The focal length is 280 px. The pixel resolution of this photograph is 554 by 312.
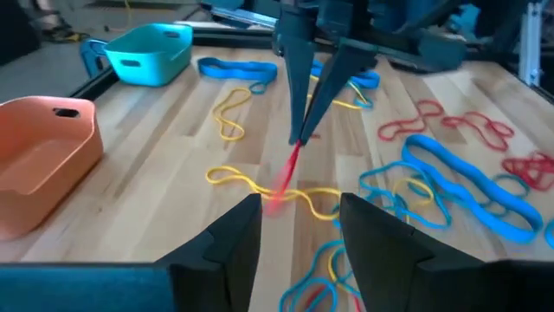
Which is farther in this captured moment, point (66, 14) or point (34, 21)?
point (66, 14)

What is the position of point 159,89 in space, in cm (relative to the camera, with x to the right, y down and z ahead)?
(-19.6, -11.3, 45.9)

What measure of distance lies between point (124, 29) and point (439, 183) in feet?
13.342

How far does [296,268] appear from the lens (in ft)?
0.751

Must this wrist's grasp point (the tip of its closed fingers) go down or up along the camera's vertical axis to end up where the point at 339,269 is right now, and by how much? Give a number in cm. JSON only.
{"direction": "down", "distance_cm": 7.1}

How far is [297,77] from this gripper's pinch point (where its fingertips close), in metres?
0.114

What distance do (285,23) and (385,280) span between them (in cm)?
16.5

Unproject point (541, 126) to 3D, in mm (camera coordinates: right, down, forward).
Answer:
(378, -47, 399)

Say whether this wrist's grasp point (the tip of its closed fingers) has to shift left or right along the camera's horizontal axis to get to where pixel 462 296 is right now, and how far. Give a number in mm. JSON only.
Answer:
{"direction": "right", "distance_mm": 21}

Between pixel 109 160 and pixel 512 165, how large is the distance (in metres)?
0.477

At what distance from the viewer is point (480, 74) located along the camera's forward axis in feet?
1.755

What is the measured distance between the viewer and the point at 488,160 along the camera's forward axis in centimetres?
33.7

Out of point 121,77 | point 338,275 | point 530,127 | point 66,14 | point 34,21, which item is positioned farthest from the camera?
point 66,14

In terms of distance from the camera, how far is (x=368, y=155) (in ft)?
1.118

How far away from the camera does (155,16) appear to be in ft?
12.615

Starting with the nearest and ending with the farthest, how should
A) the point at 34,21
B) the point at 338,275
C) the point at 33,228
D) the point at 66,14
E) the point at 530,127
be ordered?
the point at 338,275, the point at 33,228, the point at 530,127, the point at 34,21, the point at 66,14

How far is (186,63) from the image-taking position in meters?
0.522

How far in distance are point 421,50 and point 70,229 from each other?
1.049 feet

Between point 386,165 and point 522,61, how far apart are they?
1.404ft

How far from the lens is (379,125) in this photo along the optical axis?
0.393 meters

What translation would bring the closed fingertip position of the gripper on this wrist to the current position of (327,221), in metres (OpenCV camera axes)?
(0.036, 0.040, 0.156)

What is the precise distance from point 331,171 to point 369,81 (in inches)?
9.05

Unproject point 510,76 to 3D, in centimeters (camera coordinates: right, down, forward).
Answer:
(44.3, -15.7, 53.1)

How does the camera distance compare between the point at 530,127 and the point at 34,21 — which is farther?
the point at 34,21

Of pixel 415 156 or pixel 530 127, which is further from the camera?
pixel 530 127

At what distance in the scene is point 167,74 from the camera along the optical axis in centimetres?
46.2

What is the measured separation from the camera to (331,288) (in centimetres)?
21.6
